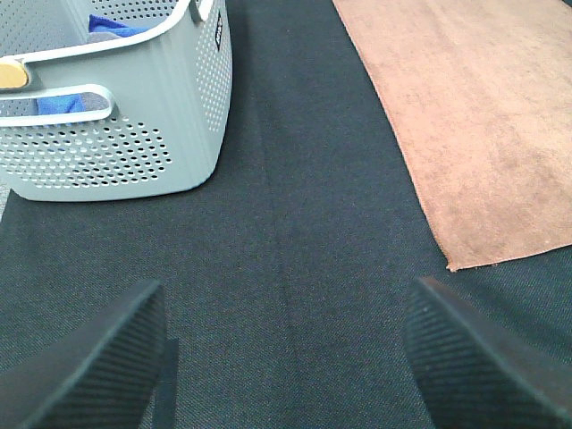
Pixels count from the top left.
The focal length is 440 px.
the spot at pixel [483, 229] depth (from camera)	0.421 meters
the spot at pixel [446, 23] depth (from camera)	0.646 meters
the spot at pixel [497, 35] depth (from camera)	0.616 meters
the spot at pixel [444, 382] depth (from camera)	0.098 meters
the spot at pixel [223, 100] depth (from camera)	0.506 meters
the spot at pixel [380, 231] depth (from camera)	0.424 meters
